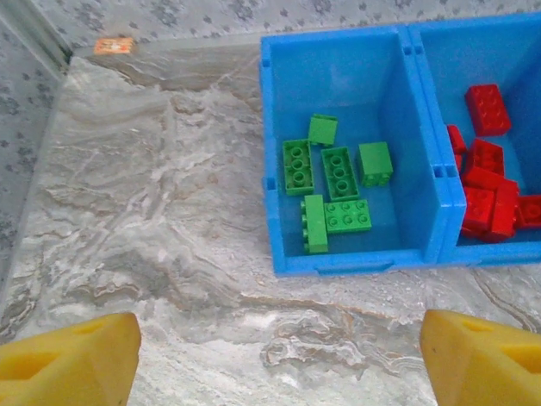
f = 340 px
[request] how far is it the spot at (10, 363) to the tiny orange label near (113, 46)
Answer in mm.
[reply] 572 millimeters.
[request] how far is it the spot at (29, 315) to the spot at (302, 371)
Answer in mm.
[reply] 311 millimeters.
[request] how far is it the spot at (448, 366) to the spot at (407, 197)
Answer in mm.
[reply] 281 millimeters.
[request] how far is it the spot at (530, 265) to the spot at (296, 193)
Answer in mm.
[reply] 261 millimeters.
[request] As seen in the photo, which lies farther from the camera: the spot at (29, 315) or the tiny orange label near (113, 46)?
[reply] The tiny orange label near (113, 46).
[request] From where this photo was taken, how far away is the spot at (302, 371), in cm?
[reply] 33.6 centimeters.
